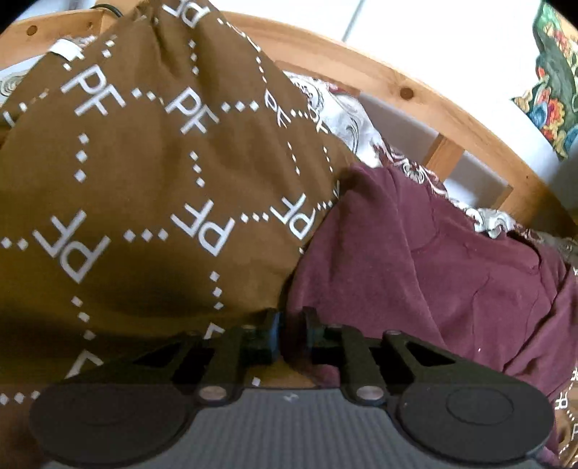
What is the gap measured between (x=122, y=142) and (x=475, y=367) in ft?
0.560

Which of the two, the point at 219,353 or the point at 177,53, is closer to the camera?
the point at 219,353

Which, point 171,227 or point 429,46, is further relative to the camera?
point 429,46

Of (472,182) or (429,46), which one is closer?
(429,46)

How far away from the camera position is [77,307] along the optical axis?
0.085 meters

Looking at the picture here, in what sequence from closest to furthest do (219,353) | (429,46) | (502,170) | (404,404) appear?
1. (404,404)
2. (219,353)
3. (429,46)
4. (502,170)

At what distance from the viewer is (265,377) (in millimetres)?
129

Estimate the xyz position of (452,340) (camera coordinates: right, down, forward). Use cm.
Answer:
(14.2, 8.1, 19.6)

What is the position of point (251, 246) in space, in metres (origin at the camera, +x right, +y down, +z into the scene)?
(-0.024, -0.002, 0.155)

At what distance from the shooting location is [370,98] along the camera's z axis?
0.315 metres

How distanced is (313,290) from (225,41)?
0.173m

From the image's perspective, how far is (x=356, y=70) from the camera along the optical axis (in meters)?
0.283

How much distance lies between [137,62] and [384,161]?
0.296m

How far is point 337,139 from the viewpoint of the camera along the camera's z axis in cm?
25.1

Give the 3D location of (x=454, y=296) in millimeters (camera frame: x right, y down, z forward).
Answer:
(152, 43, 215)

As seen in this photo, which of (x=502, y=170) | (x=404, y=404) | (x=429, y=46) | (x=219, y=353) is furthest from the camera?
(x=502, y=170)

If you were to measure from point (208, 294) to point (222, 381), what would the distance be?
0.077 meters

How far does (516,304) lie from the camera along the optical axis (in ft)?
0.770

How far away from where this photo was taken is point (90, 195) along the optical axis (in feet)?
0.311

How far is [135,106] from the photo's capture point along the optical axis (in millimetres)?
108

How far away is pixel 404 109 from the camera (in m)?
0.307

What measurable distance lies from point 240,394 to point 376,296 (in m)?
0.129
